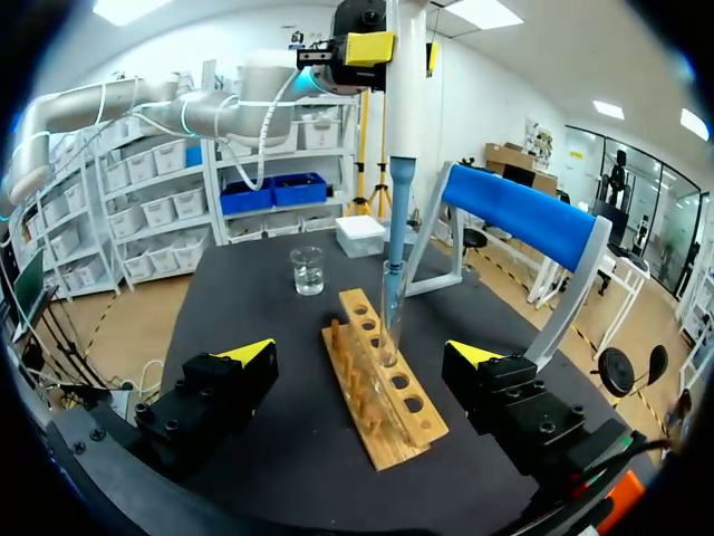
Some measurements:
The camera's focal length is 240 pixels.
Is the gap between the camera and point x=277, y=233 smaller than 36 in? No.
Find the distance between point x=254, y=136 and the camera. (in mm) About 308 mm.
